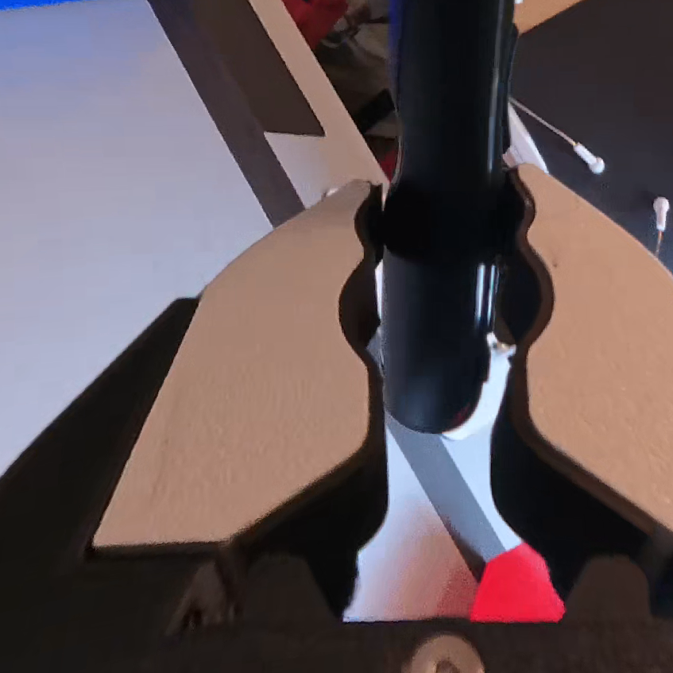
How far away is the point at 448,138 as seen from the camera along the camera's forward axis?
10.7 cm

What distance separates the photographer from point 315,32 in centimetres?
200.0

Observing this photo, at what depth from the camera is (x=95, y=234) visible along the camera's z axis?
1.164ft

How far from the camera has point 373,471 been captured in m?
0.076

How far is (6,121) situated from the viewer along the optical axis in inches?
13.64

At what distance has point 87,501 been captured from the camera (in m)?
0.076

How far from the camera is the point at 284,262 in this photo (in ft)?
0.340

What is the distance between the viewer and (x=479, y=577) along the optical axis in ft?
1.460
